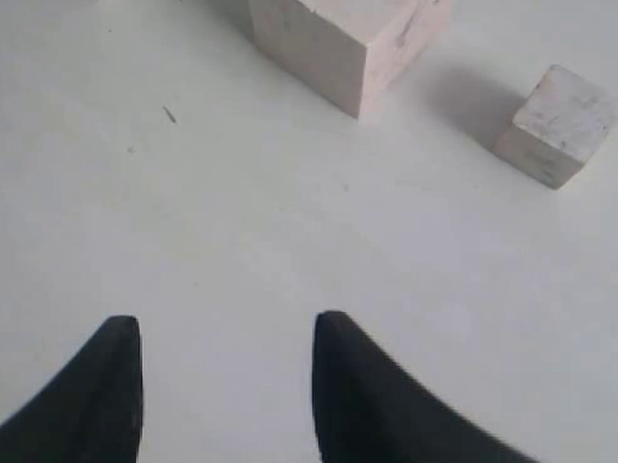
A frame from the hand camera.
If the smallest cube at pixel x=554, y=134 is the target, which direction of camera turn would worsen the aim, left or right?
left
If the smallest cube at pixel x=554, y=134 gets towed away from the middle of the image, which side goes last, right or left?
left
